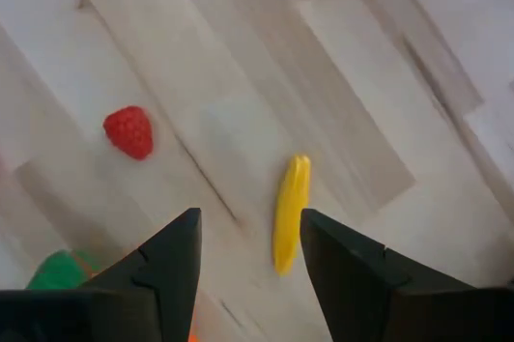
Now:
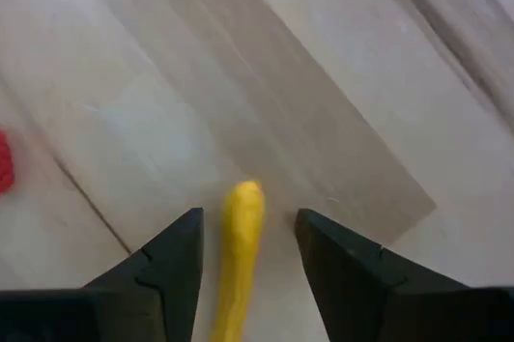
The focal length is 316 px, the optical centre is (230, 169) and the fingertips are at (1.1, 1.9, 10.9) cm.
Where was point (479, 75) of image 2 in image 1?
[444, 102]
